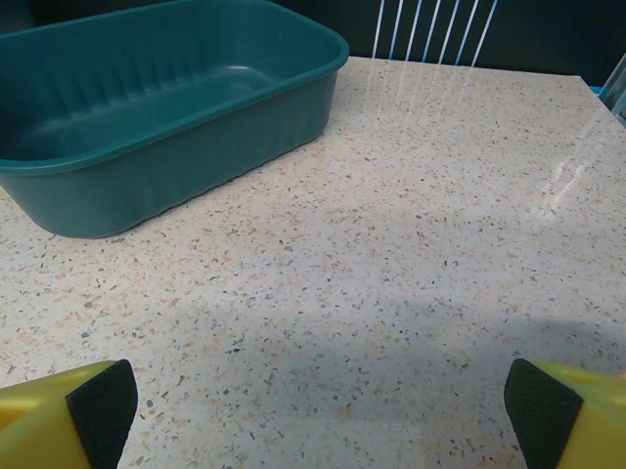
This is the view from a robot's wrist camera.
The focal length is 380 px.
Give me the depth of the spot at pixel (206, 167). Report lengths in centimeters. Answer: 23.2 cm
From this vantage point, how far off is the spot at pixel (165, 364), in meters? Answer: 0.177 m
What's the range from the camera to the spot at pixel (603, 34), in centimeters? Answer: 39.3 cm
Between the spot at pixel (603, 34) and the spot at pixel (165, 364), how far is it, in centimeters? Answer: 50.5 cm
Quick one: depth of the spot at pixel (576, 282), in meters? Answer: 0.226 m
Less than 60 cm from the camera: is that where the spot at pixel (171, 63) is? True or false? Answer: True
